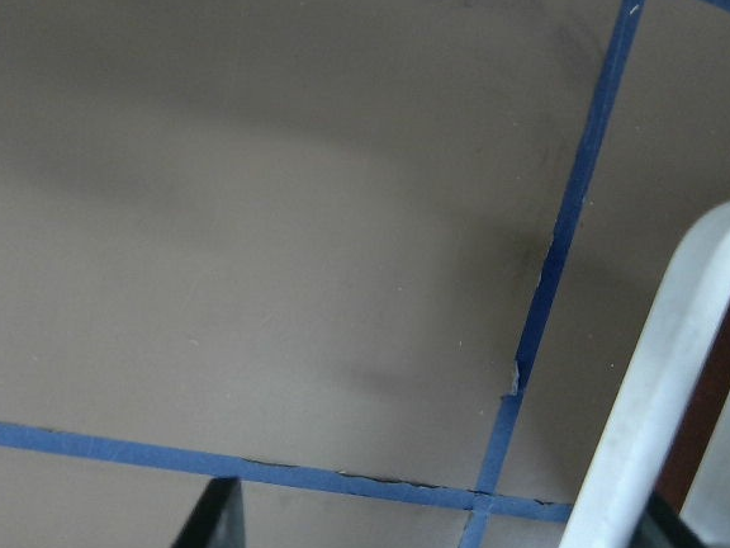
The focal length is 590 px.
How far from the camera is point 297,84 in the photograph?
22.4 cm

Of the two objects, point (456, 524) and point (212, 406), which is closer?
point (212, 406)

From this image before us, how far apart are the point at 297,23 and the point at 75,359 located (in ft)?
0.512

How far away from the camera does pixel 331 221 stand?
0.237m

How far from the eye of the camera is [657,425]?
0.427ft

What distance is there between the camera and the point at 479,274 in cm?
25.2

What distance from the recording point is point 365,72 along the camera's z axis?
0.744ft

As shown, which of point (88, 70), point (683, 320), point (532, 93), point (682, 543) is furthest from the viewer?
point (532, 93)

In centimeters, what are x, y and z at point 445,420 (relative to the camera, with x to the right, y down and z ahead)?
(3.6, 6.6, 26.5)

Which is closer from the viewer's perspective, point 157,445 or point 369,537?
point 157,445

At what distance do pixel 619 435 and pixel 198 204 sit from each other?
167 mm

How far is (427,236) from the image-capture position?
245 millimetres

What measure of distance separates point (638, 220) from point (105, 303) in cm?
22.7

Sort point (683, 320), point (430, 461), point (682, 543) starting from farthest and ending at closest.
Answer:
point (430, 461)
point (683, 320)
point (682, 543)

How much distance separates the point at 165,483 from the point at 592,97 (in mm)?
243

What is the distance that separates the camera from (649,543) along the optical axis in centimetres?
12.0

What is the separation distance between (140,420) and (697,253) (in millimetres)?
211

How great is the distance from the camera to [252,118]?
224mm

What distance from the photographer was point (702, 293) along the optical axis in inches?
5.22

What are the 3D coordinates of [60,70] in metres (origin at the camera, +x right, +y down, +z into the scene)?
(-0.109, -0.073, 0.211)

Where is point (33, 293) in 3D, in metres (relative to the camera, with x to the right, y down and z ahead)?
(-0.126, 0.007, 0.226)

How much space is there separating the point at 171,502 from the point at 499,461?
148mm

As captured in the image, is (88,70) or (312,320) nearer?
(88,70)
